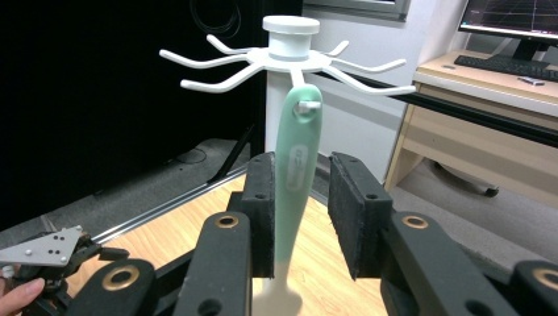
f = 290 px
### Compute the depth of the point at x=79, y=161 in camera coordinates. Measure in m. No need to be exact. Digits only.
1.3

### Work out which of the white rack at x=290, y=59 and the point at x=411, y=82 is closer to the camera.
white rack at x=290, y=59

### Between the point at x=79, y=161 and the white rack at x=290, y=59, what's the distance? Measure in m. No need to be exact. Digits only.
1.5

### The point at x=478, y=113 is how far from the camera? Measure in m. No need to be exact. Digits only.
0.9

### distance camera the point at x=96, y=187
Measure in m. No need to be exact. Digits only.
1.5

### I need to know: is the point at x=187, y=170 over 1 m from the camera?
Yes

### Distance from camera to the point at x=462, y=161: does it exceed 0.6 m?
Yes

